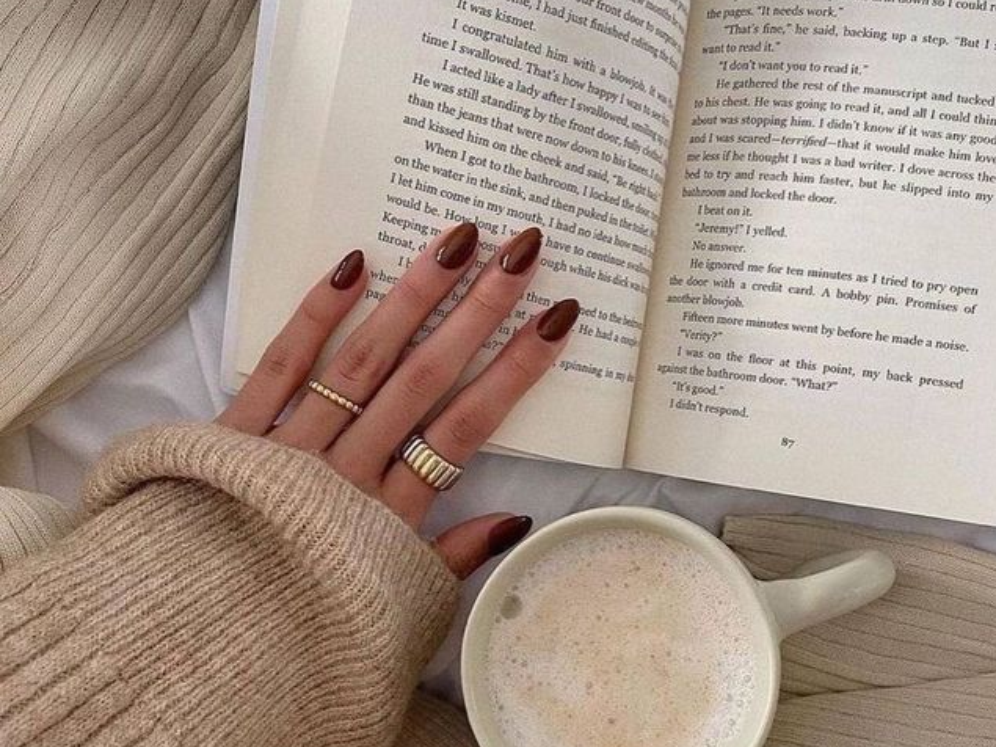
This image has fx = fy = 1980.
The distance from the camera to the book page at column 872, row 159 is 57 cm.
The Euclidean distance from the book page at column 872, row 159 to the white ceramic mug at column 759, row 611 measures 14 cm.
